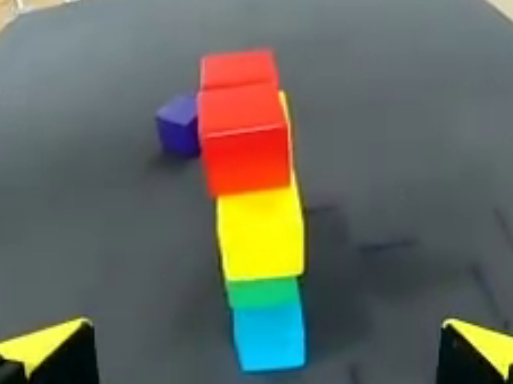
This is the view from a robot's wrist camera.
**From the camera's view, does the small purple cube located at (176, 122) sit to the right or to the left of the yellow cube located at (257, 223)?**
left

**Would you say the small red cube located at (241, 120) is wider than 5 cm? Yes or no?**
No.

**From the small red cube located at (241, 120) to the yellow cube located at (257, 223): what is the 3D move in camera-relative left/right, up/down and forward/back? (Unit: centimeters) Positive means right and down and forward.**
[0.5, 3.6, 0.2]

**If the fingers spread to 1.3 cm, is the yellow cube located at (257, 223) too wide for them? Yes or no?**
Yes.

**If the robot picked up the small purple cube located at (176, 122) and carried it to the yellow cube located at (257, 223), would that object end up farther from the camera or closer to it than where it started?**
closer

